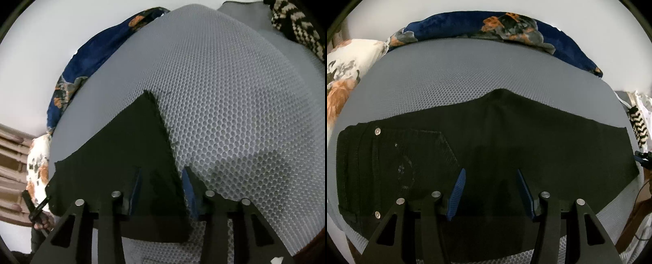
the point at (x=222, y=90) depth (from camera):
12cm
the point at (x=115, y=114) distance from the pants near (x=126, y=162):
10cm
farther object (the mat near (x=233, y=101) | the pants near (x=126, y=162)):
the pants
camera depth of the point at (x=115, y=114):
21cm
